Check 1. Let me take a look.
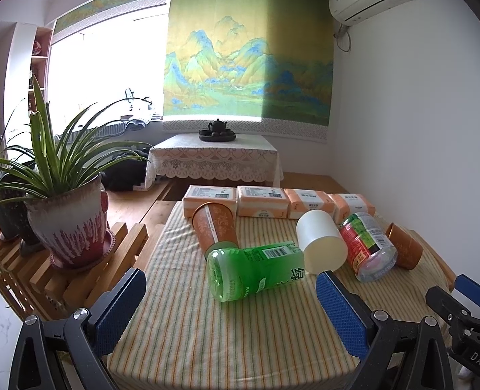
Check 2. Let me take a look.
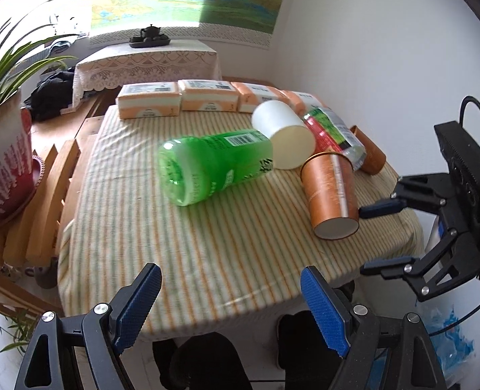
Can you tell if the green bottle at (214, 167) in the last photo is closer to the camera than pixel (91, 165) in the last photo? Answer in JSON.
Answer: {"value": true}
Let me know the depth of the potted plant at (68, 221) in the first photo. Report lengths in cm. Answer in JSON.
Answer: {"value_cm": 21.8}
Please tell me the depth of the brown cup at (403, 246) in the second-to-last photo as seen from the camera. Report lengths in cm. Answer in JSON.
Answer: {"value_cm": 27.8}
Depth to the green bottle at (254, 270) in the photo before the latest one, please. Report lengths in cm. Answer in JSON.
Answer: {"value_cm": 22.6}
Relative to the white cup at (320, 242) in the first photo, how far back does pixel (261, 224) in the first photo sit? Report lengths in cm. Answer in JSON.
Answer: {"value_cm": 15.4}
